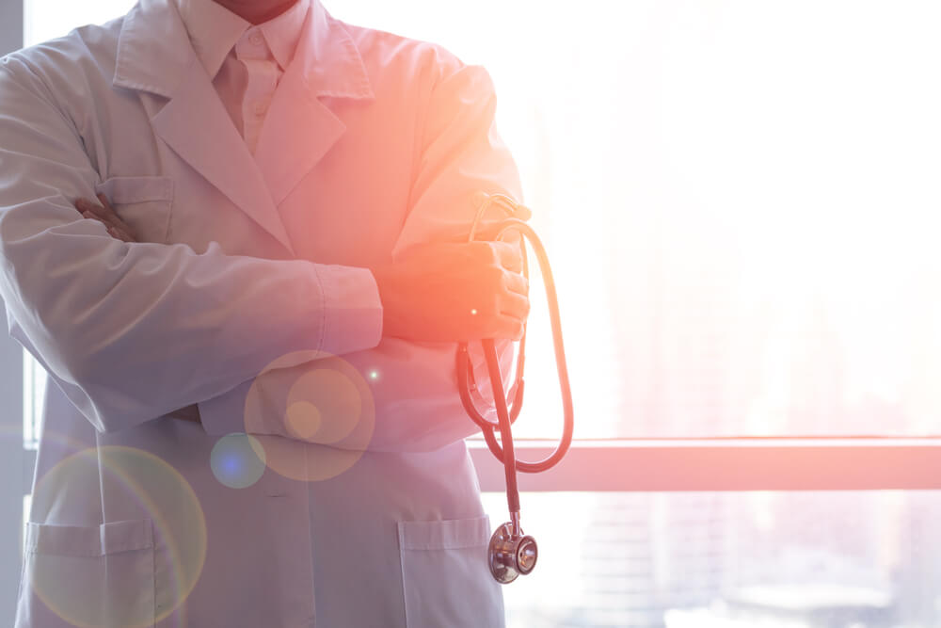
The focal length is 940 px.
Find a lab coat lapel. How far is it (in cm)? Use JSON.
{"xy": [217, 150], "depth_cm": 93.1}
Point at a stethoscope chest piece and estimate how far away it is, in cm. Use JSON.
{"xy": [511, 554], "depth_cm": 80.3}
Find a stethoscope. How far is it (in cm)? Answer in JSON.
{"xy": [511, 534], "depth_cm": 81.3}
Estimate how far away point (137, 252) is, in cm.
83.4
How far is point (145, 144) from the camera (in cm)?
93.8
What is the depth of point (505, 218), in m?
0.95
